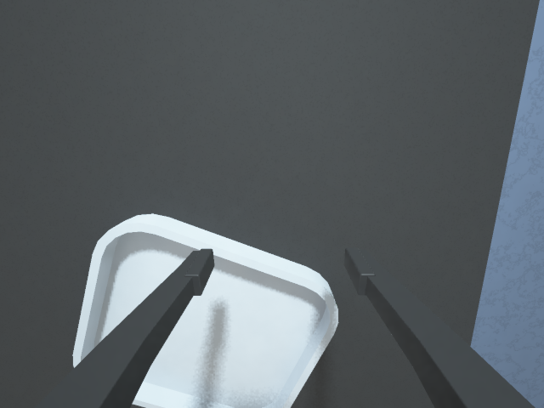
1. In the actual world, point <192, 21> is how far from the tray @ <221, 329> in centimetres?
25.2
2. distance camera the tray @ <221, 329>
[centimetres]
22.7
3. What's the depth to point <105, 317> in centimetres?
22.4
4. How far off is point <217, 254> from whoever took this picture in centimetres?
18.5
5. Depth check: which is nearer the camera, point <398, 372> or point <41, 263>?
point <41, 263>
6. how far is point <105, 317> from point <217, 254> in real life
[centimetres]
13.9
